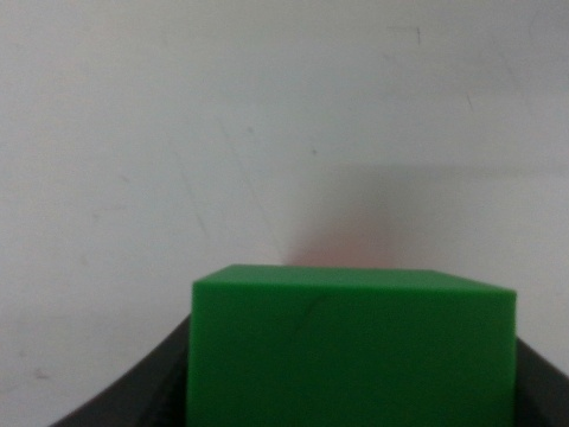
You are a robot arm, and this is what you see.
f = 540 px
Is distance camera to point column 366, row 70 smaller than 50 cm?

Yep.

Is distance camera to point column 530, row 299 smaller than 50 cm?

Yep.

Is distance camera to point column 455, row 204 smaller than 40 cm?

Yep.

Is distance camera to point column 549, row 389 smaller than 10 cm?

Yep.

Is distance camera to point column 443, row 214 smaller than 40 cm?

Yep.

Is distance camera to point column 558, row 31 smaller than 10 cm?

Nope.

